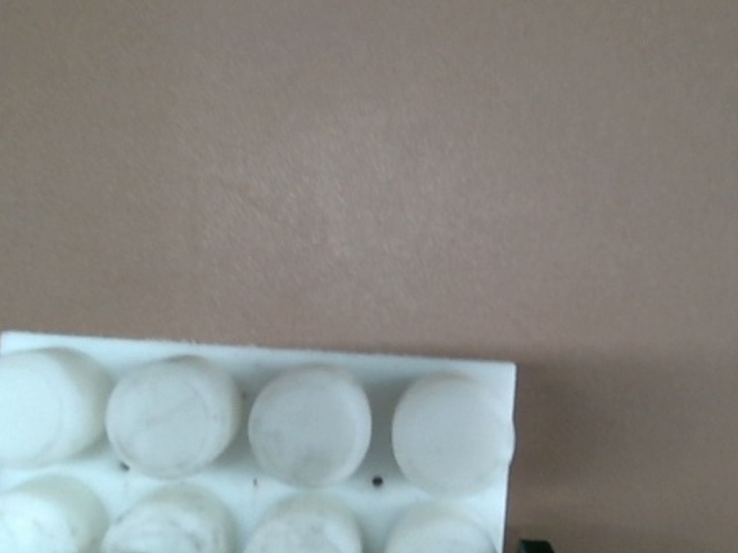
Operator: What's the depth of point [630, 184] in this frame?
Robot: around 0.159 metres
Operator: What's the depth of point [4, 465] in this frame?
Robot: around 0.141 metres
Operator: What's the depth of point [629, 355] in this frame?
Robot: around 0.156 metres
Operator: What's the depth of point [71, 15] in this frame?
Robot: around 0.166 metres
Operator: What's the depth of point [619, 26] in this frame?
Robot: around 0.161 metres
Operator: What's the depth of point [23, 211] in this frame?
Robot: around 0.164 metres
